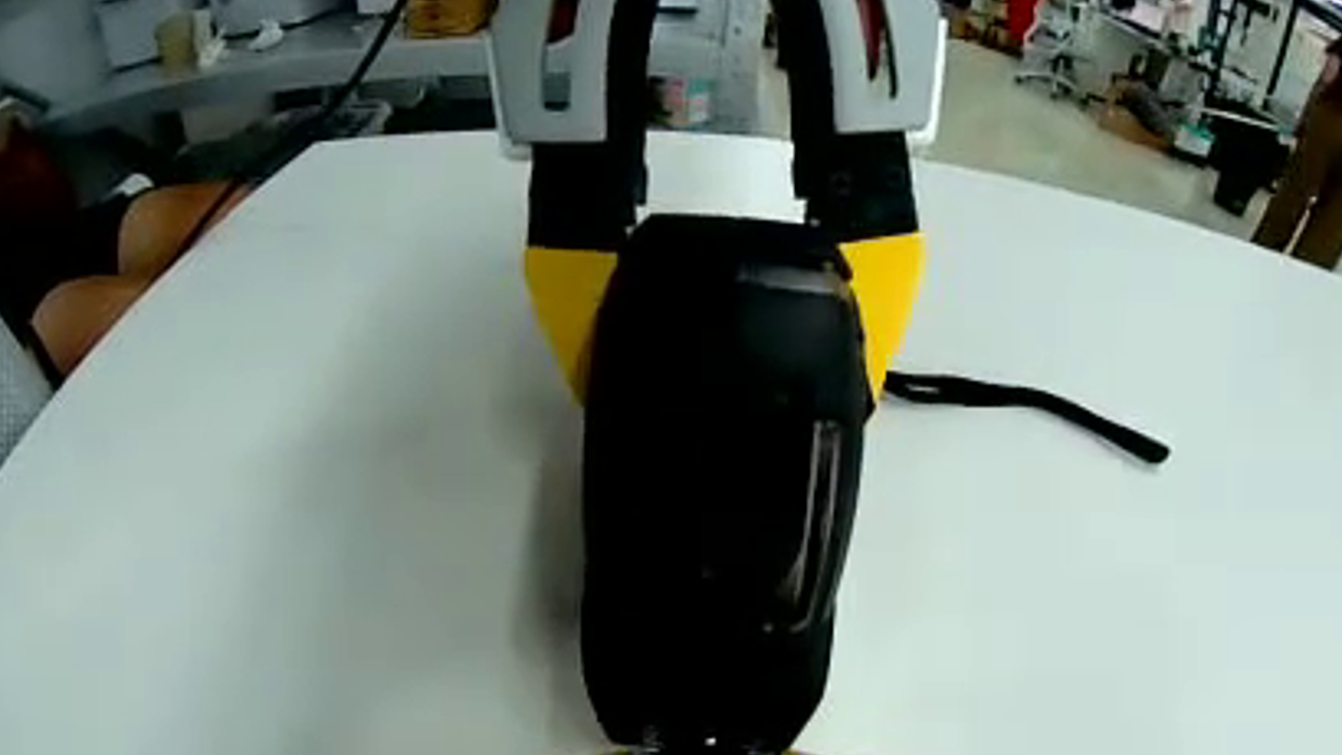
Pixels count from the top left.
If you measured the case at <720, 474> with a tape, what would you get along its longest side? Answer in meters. Approx. 0.084 m
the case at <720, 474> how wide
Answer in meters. Approx. 0.042 m
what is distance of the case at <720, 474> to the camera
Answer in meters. Approx. 0.100 m
